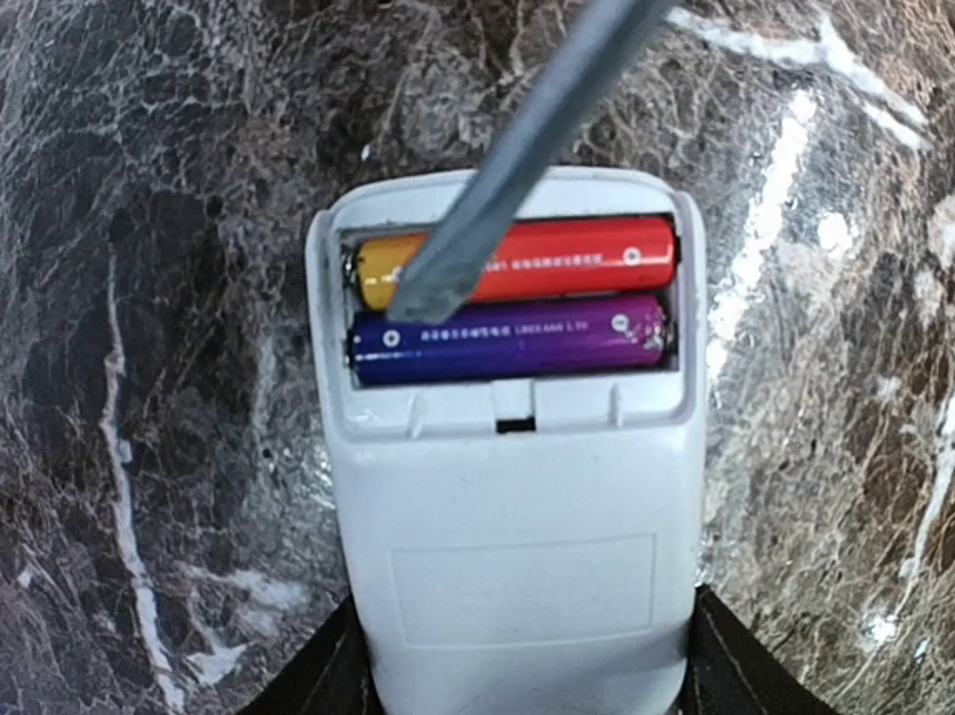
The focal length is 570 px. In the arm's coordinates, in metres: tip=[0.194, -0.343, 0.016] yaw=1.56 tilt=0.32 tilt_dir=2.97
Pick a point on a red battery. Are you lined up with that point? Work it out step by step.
Red battery: at (571, 256)
Going straight down, the gripper lands at: (532, 620)
Offset right in the picture ≈ 0.005 m
Offset up in the picture ≈ 0.063 m
Picture right, in the arm's axes = (cos(yaw), sin(yaw)) = (cos(1.56), sin(1.56)) = (0.011, 1.000)
Picture up, in the arm's axes = (-sin(yaw), cos(yaw)) = (-1.000, 0.011)
Move = offset right * picture right + offset up * picture up = 0.005 * (0.011, 1.000) + 0.063 * (-1.000, 0.011) = (-0.063, 0.006) m
New position = tip + move = (0.194, -0.343) + (-0.063, 0.006) = (0.131, -0.337) m
Distance to move = sqrt((-0.063)^2 + 0.006^2) = 0.063 m
Lined up (within 0.02 m)? 0.063 >= 0.02, so no
